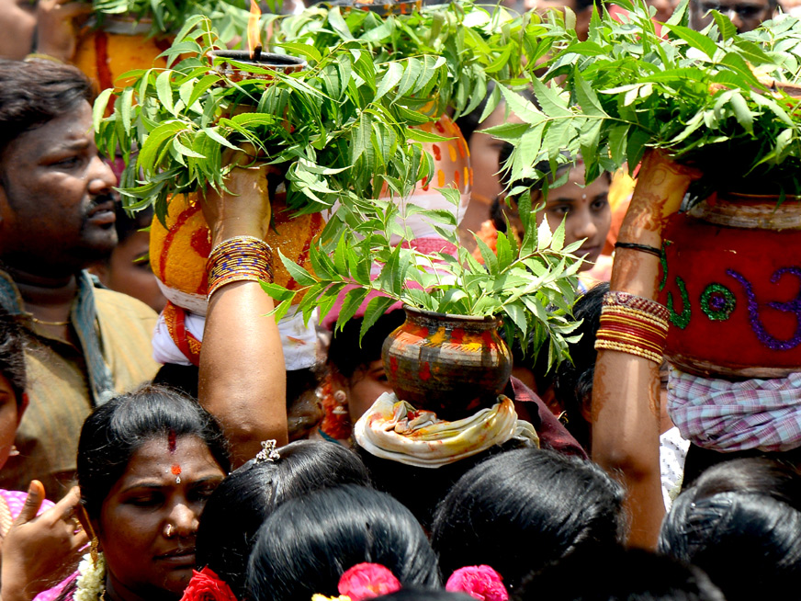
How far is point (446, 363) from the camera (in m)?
5.074
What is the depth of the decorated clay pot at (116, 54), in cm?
828.9
